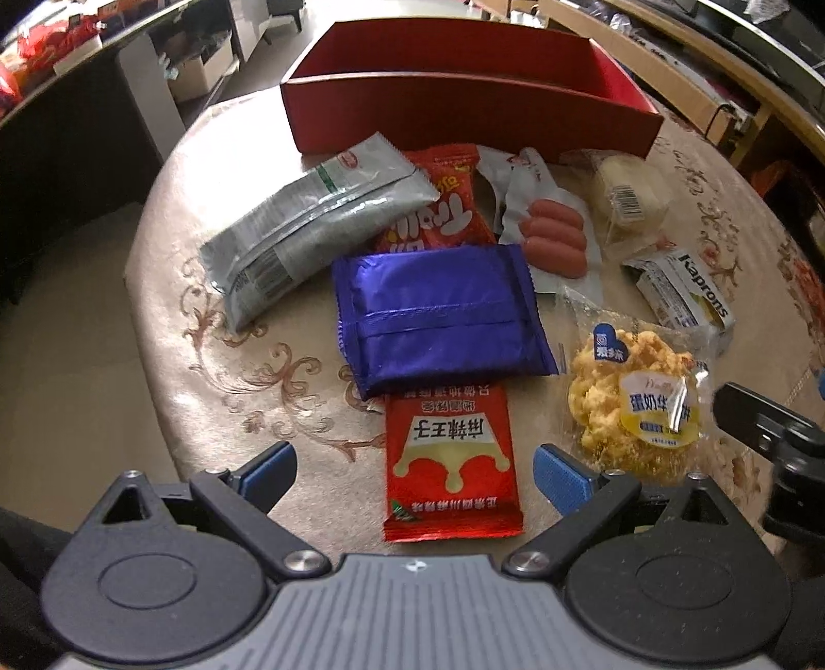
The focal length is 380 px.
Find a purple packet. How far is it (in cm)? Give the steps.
Location: (436, 317)
Edges: (338, 330), (536, 304)
Size in pixels = √((536 - 338)² + (330 - 304)²) = 200 px
True size ≈ 9.9 cm
Depth = focal length · true size / size in pixels = 380 · 9.9 / 200 = 18.8 cm
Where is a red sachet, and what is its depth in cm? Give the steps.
Location: (451, 468)
Edges: (386, 465), (513, 460)
Size in pixels = √((513 - 386)² + (465 - 460)²) = 127 px
True size ≈ 5.6 cm
Depth = focal length · true size / size in pixels = 380 · 5.6 / 127 = 16.8 cm
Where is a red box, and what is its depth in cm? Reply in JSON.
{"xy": [428, 82], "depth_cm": 20.5}
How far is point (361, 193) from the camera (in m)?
0.196
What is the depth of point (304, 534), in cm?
15.5
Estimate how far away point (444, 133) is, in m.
0.243
